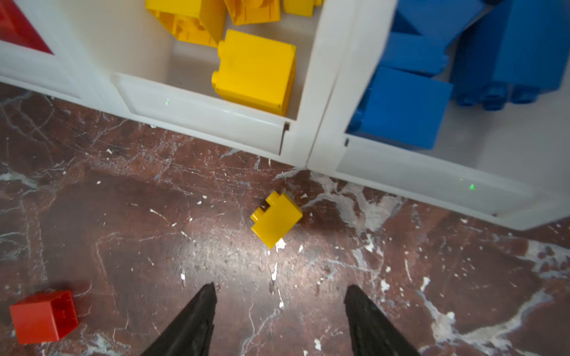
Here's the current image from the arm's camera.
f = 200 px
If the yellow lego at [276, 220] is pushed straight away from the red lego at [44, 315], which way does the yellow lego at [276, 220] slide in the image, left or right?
right
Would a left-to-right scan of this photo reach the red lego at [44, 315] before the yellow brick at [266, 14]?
yes
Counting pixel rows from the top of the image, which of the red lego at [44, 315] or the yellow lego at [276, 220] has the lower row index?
the yellow lego
